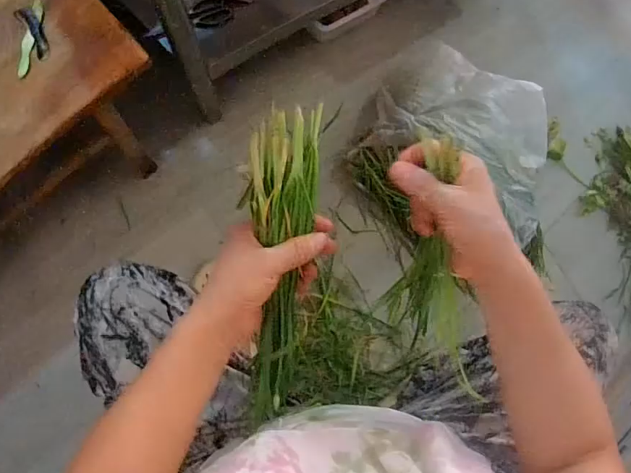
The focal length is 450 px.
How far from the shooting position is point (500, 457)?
1.472 ft

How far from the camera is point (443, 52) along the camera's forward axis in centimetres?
87.6

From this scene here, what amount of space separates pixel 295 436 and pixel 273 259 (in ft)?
0.498

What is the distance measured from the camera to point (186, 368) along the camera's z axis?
12.73 inches

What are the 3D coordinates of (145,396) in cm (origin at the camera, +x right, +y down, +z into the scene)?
(-12.7, 12.2, 30.5)

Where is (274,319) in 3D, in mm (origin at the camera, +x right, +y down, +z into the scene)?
(-36, 73, 388)

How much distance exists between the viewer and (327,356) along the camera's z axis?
0.841 m

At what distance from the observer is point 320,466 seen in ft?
1.061

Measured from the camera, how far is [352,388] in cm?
83.6

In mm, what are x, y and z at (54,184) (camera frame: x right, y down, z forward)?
(-476, -100, 716)

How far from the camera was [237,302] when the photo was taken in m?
0.336

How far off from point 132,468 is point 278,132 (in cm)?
27.9

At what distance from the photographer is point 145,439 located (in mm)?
292

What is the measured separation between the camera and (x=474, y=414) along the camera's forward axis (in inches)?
18.86

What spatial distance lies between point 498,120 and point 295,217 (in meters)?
0.681
